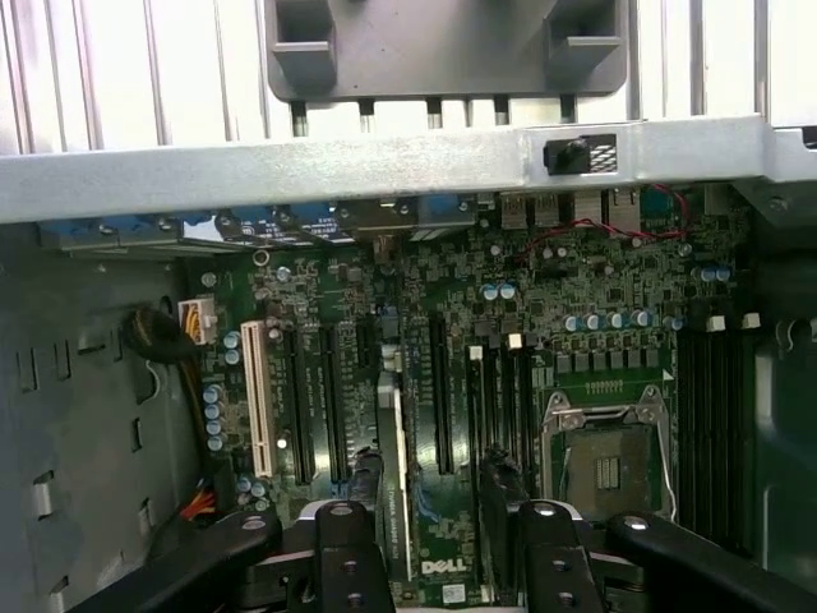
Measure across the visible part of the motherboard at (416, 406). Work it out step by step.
True size ~ 27.2 cm
Edges: (208, 431), (678, 377)
Size in the image = sqrt((678 - 208)**2 + (431 - 377)**2) = 473 px
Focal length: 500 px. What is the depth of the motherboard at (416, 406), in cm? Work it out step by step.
Distance = focal length * true size / size in the image = 500 * 27.2 / 473 = 28.8 cm
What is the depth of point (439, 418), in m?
0.288
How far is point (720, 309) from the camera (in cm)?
28.8
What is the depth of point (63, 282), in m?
0.182
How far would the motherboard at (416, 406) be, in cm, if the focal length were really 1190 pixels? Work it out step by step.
Distance = focal length * true size / size in the image = 1190 * 27.2 / 473 = 68.4 cm
